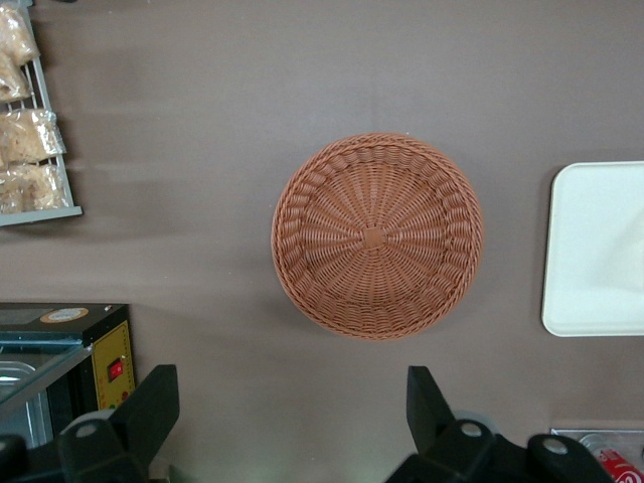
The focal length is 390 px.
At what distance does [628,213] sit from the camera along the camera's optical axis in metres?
0.575

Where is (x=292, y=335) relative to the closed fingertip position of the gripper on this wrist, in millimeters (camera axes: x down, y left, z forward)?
(92, 41, 472)

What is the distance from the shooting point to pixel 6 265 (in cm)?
63.2

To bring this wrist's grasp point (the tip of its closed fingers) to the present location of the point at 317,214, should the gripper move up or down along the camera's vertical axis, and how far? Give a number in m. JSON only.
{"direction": "up", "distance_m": 0.100}

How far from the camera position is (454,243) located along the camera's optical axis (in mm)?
568

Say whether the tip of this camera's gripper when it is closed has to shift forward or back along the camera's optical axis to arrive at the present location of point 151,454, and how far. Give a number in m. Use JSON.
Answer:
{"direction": "back", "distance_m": 0.040}

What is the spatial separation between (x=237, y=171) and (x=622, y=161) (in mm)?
563

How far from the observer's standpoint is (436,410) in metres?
0.115

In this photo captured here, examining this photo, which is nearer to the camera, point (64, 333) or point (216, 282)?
point (64, 333)

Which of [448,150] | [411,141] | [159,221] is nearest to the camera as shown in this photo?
[411,141]

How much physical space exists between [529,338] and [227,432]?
1.731ft

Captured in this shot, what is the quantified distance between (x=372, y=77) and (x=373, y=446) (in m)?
0.594

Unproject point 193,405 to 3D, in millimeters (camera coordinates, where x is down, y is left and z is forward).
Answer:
(271, 225, 666)

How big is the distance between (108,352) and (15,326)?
0.418ft

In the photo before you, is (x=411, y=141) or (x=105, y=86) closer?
(x=411, y=141)

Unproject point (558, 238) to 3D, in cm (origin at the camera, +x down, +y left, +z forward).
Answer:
(-1.2, -35.4, 58.6)

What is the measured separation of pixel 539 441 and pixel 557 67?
1.976 feet

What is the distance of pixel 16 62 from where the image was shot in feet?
1.743

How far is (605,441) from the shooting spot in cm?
64.1

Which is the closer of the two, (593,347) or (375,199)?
(375,199)

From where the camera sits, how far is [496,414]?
0.646 meters

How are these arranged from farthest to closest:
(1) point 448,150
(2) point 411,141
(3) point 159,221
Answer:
1. (3) point 159,221
2. (1) point 448,150
3. (2) point 411,141

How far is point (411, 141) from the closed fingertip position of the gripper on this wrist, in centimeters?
41.6

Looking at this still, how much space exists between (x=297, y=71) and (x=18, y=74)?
1.259 feet

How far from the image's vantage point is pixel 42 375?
461mm

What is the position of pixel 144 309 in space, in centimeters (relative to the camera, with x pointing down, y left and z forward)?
(10.2, 29.5, 63.7)

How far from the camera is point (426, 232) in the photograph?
584 mm
